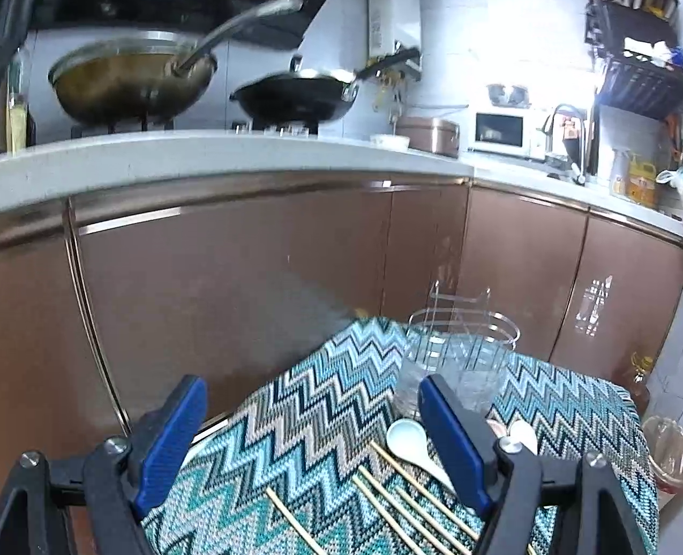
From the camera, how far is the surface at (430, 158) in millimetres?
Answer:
745 millimeters.
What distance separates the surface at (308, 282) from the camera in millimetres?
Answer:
503 millimeters.
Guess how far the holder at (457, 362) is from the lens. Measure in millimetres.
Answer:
370 millimeters.
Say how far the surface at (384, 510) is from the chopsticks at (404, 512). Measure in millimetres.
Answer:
21 millimeters.
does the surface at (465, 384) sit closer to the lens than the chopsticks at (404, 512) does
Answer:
No.
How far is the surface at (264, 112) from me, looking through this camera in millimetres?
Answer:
709 millimeters.
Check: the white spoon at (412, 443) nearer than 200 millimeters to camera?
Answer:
No.
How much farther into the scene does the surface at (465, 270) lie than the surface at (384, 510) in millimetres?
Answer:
930 millimeters.
